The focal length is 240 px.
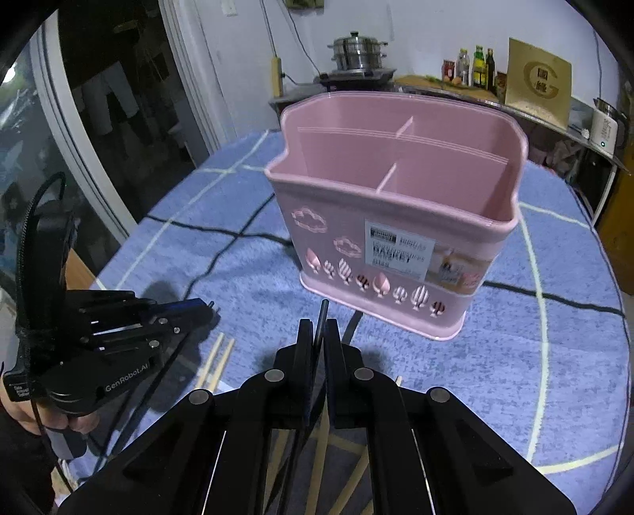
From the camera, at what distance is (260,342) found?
18.5cm

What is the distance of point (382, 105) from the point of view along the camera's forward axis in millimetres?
149

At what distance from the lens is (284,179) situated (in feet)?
0.432

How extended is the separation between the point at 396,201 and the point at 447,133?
94 millimetres

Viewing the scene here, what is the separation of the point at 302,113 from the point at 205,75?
3.472 feet

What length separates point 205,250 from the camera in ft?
0.883

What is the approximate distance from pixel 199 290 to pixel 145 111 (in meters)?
3.325

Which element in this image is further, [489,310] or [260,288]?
[260,288]

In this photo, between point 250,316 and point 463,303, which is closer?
point 463,303

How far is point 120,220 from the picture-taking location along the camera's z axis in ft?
2.410

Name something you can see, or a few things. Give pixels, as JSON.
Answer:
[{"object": "glass door", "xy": [79, 119]}, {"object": "white kettle", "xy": [606, 127]}]

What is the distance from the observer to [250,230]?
0.277 metres

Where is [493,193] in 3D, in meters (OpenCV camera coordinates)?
(0.102, -0.042, 0.108)

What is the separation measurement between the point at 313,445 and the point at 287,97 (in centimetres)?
131.9

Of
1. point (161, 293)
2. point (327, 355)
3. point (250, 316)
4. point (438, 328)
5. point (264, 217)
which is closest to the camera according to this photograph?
point (327, 355)

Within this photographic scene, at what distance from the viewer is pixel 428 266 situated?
0.121 meters

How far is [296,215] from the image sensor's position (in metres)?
0.152

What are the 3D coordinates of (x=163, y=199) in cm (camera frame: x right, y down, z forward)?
(-30.9, -13.6, 41.4)
